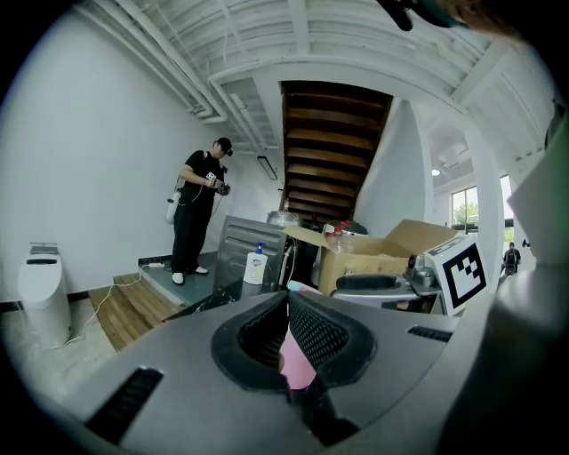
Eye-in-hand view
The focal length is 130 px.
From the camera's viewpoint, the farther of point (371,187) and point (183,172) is point (371,187).
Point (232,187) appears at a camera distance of 10 feet.
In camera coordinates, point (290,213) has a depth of 6 feet.
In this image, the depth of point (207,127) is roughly 6 feet.
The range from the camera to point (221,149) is 4 feet.
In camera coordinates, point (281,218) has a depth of 6 feet.
